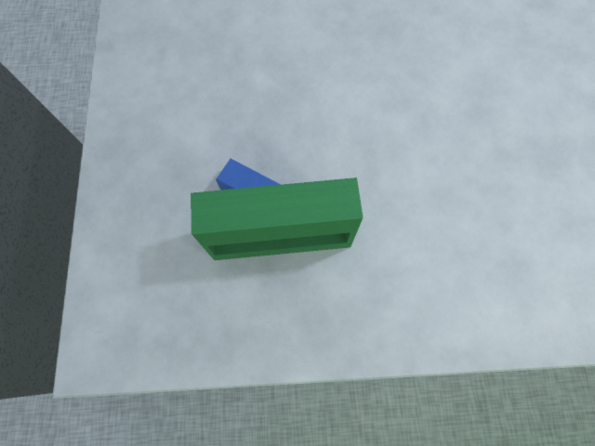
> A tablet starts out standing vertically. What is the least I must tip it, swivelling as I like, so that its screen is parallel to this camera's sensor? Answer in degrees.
71
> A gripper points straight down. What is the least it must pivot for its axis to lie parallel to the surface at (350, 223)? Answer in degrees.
1
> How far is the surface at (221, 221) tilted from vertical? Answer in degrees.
90
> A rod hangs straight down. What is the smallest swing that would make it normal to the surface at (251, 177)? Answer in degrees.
0
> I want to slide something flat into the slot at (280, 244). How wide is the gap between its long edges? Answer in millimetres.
38
